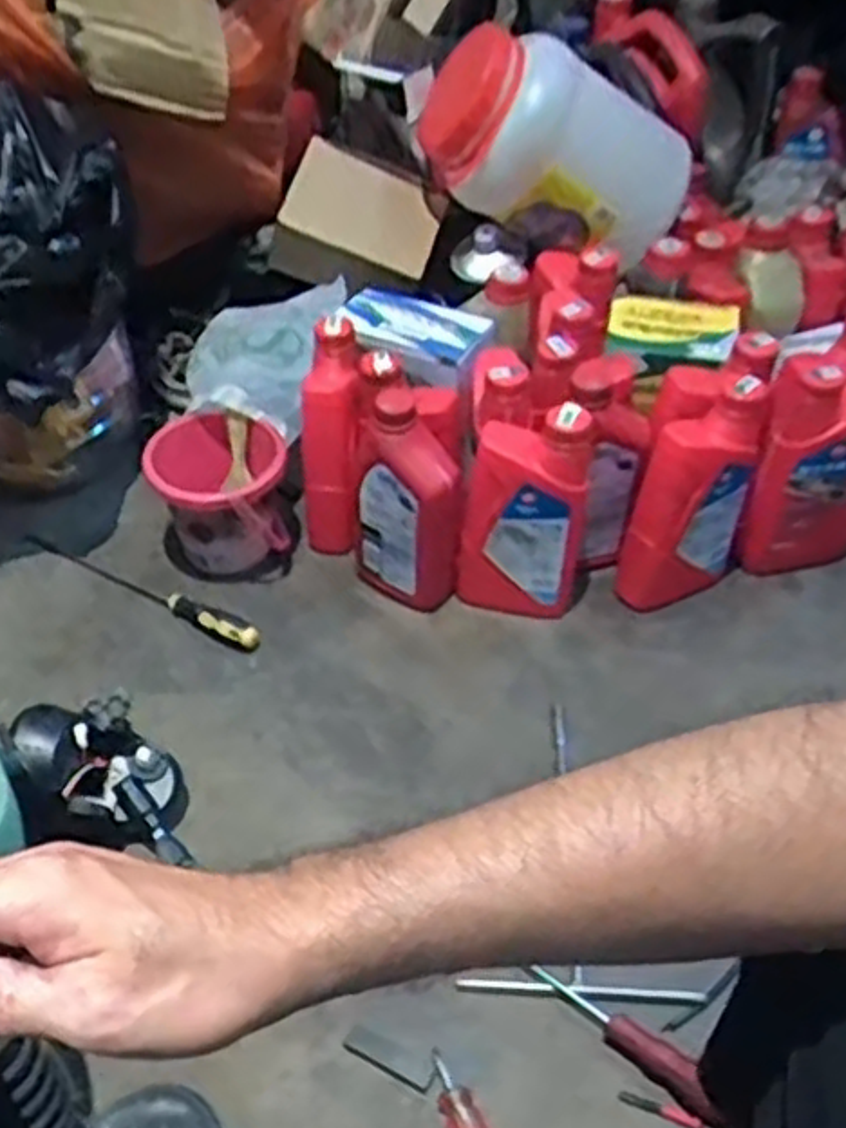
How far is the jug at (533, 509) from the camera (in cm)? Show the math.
Edge pixels: (555, 405), (529, 618)
Physical size ≈ 22.6 cm
Size in pixels = √((555 − 529)² + (618 − 405)²) = 215 px
Focal length ≈ 1060 px
Distance = focal length × physical size / size in pixels = 1060 × 22.6 / 215 = 111.4 cm
